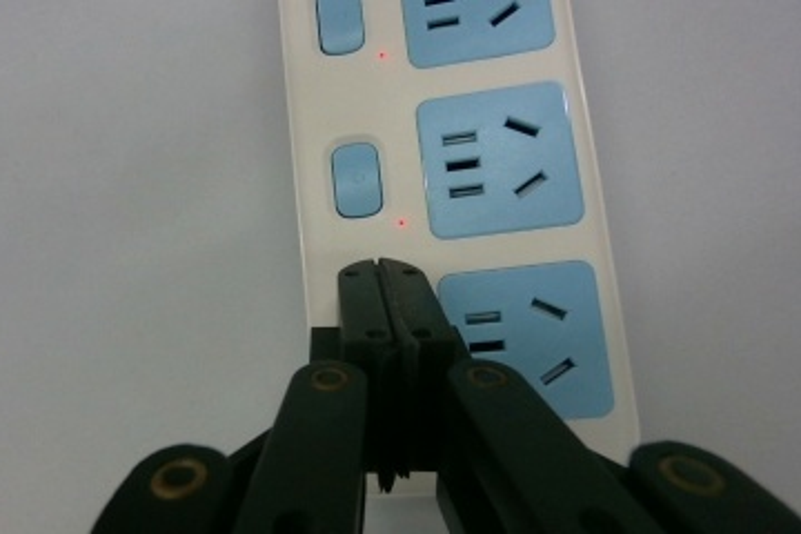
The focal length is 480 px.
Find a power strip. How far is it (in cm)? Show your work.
Pixel: (448, 179)
Edge pixels: (303, 244), (604, 216)
Size in pixels = √((604 - 303)² + (244 - 216)²) = 302 px
Actual size ≈ 6.9 cm
Distance from the camera = focal length · actual size / size in pixels = 480 · 6.9 / 302 = 11.0 cm
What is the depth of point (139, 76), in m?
0.16
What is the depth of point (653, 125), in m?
0.14
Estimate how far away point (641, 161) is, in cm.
13.5
